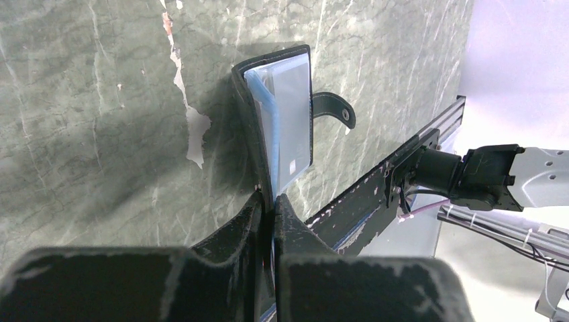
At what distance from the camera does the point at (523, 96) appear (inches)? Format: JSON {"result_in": 22.6}
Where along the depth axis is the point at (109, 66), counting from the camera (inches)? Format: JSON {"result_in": 5.2}
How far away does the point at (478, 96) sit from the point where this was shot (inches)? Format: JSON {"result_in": 24.9}
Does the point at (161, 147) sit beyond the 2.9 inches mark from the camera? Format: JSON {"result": true}
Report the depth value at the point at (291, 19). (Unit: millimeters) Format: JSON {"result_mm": 207}
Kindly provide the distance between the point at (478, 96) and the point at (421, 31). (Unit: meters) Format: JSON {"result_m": 0.351}
